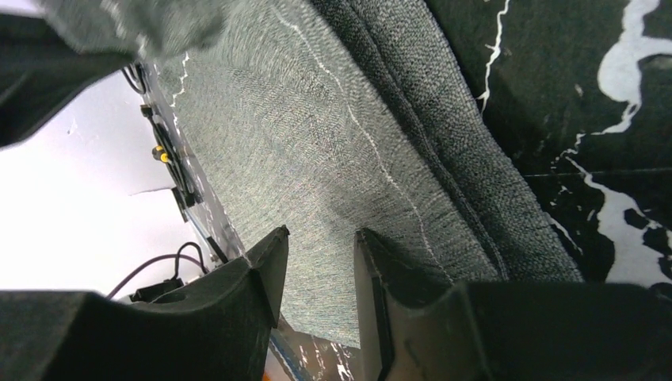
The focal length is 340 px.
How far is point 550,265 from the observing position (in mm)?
84

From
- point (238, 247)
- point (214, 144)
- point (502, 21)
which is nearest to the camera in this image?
point (502, 21)

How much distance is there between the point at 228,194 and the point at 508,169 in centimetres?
24.4

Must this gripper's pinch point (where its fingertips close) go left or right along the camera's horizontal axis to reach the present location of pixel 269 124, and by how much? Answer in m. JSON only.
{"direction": "left", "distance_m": 0.027}

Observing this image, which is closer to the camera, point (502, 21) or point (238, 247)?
point (502, 21)

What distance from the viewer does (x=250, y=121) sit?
196 mm

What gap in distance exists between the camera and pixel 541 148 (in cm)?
7.6

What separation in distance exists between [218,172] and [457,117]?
9.39 inches

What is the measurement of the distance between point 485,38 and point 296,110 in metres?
0.089

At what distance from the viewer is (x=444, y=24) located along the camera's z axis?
3.25 inches

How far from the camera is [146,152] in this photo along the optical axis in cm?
66.9

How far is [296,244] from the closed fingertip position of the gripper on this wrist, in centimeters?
7.2

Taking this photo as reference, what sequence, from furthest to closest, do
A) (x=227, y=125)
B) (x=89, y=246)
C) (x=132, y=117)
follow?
(x=89, y=246)
(x=132, y=117)
(x=227, y=125)

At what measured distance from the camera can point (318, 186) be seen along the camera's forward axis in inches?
6.41

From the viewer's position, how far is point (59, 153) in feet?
1.911

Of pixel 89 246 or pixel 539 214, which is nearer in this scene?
pixel 539 214

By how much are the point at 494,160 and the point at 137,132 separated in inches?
27.76

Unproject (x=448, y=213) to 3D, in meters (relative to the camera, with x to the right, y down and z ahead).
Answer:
(0.032, 0.006, 0.099)

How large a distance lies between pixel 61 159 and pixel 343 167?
26.00 inches

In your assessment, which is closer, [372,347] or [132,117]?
[372,347]

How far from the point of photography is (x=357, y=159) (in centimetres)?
12.5

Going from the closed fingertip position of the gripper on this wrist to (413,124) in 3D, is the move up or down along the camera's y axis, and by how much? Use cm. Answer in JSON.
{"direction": "up", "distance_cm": 3.8}

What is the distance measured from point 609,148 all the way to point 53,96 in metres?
0.207

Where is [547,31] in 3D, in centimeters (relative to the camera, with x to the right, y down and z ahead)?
(4.1, -3.1, 6.6)

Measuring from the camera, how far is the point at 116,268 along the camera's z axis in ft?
2.389

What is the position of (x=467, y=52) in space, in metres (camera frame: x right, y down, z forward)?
(0.031, -0.033, 0.081)

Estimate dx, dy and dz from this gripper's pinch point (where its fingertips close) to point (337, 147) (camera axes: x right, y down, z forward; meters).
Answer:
(0.008, -0.036, -0.015)
